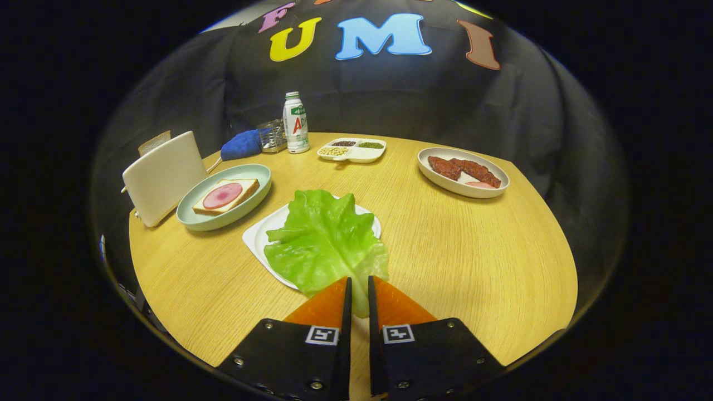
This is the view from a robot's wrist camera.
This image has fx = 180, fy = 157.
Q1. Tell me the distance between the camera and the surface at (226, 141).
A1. 80.9 centimetres

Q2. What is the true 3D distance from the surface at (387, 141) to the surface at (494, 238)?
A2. 50.0 centimetres

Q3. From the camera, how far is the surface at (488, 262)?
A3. 19.4 centimetres

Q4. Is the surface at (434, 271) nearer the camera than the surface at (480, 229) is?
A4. yes

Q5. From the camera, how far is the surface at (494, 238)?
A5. 22.7 centimetres

